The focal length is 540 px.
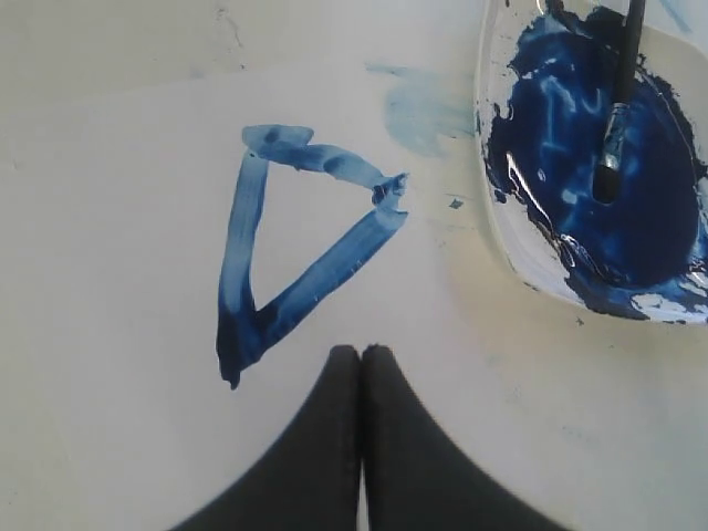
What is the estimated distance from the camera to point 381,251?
291 mm

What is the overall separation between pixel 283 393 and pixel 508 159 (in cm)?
19.7

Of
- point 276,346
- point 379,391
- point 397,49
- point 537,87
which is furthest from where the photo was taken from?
point 537,87

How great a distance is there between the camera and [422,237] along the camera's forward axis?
304 mm

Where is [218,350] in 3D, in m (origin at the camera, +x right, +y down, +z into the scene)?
(-0.060, 0.049, 0.245)

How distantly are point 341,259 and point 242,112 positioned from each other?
0.300ft

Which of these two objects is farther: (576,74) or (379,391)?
(576,74)

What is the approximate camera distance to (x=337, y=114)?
304 millimetres

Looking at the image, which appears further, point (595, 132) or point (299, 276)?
point (595, 132)

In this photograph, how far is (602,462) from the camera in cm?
31.6

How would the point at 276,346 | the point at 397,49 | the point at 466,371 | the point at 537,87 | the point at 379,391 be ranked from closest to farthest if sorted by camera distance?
the point at 379,391
the point at 276,346
the point at 466,371
the point at 397,49
the point at 537,87

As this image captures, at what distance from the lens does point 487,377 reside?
30.0cm

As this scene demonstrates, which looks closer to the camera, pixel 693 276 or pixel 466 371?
pixel 466 371

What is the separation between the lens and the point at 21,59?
261mm

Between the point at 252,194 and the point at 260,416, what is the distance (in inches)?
4.13

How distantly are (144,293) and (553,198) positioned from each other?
0.251 m

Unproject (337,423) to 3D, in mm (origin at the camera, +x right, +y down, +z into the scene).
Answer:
(-2, 28, 84)

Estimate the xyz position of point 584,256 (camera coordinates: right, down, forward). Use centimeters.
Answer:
(14.8, 1.0, 34.9)

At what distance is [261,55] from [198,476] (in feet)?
0.694

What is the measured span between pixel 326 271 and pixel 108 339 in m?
0.103

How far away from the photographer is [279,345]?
0.255m

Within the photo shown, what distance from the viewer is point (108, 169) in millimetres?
261

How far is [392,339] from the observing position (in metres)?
0.280
